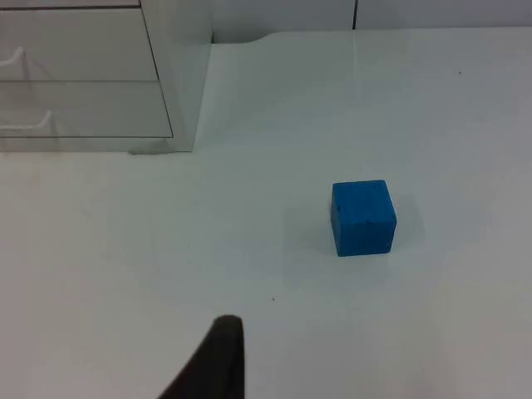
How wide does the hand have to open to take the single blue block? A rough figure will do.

About 6 centimeters.

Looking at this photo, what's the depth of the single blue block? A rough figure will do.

About 44 centimeters.

